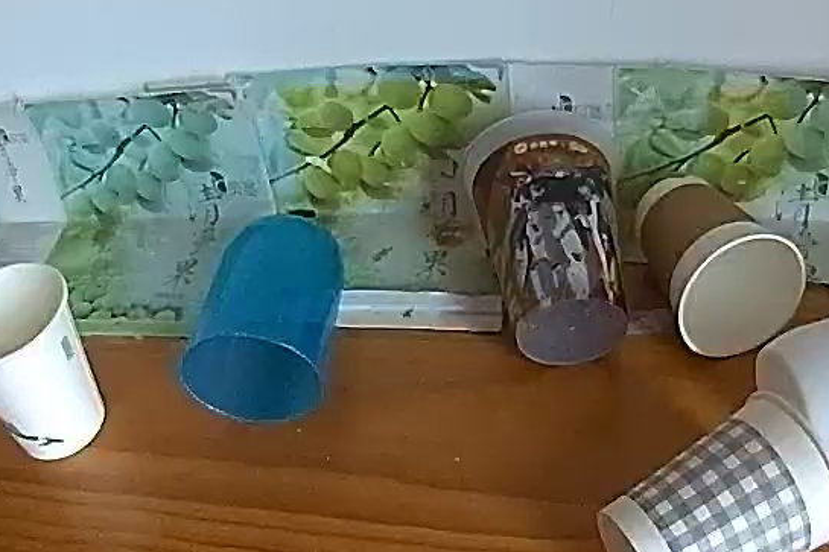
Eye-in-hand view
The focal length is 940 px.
Q1. Turn the picture a quarter turn clockwise: would the checked cup @ (x=723, y=519) be below or above the blue cup @ (x=266, y=323)?
A1. Below.

Q2. If the right half of the photo were blacked out, could you still see the blue cup @ (x=266, y=323)?
A2. Yes.

Q3. If pixels are streamed from the bottom row upward, does the blue cup @ (x=266, y=323) arrive before the checked cup @ (x=723, y=519)?
A3. No.

